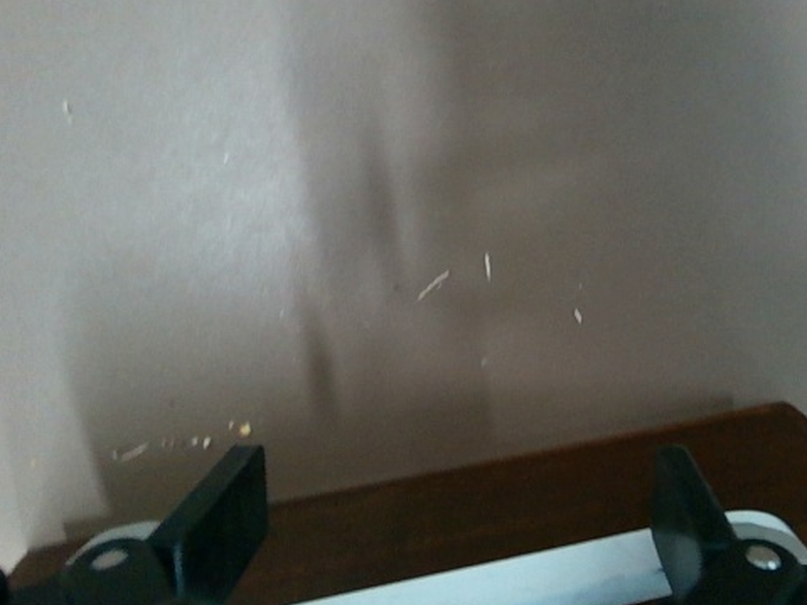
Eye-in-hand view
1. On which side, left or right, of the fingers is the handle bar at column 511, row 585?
right
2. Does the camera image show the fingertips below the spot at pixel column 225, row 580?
no
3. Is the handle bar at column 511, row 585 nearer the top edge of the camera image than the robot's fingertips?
no
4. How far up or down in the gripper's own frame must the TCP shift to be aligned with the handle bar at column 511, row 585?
4.4 cm down
